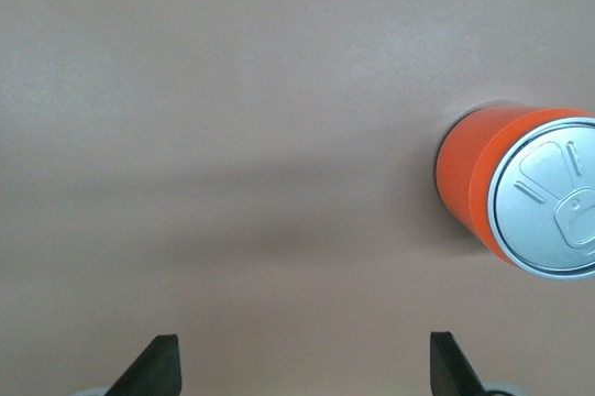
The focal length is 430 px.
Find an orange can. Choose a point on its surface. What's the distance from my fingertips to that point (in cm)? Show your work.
Where the fingertips would meet: pixel (305, 339), depth ≈ 16.4 cm
Orange can: pixel (552, 185), depth ≈ 41.3 cm
Ahead = object depth - fingertip depth = 41.3 - 16.4 = 24.9 cm
Right of the fingertips ≈ 22.4 cm
Down from the fingertips ≈ -5.9 cm
Straight-line distance = sqrt(ahead^2 + right^2 + down^2) = sqrt(24.9^2 + 22.4^2 + (-5.9)^2) = 34.0 cm
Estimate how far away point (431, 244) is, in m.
0.639
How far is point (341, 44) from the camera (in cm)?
58.4
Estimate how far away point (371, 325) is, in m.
0.671
